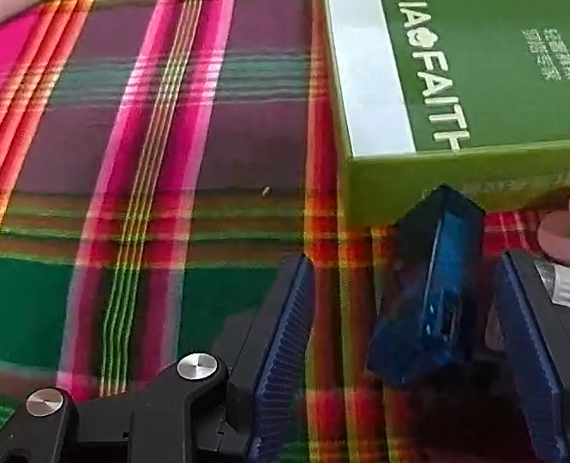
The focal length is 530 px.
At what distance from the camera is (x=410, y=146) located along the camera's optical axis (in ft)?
0.565

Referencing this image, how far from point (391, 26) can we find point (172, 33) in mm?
95

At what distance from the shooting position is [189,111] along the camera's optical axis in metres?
0.192

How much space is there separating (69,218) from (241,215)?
0.062 m

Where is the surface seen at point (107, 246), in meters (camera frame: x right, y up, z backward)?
(-0.059, -0.007, -0.168)

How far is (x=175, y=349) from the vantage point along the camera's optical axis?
0.150 metres

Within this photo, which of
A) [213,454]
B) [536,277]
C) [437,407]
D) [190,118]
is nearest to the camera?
[213,454]

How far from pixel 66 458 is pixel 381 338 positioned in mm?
77

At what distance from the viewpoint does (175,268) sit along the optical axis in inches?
6.37

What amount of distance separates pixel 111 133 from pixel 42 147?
0.030 m

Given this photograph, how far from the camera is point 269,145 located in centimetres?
18.1

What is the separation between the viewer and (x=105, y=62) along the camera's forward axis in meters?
0.212

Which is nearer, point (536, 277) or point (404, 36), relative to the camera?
point (536, 277)

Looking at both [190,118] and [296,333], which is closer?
[296,333]

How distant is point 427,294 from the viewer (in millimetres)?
118

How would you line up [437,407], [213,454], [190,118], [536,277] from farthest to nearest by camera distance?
[190,118], [437,407], [536,277], [213,454]

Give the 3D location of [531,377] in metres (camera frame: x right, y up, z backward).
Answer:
(0.041, -0.027, -0.082)

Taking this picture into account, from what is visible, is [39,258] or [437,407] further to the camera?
[39,258]

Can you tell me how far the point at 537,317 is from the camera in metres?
0.087

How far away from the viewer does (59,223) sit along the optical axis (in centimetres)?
17.3

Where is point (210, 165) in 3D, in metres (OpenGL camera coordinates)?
(-0.026, 0.022, -0.179)

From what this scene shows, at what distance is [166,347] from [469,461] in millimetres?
88
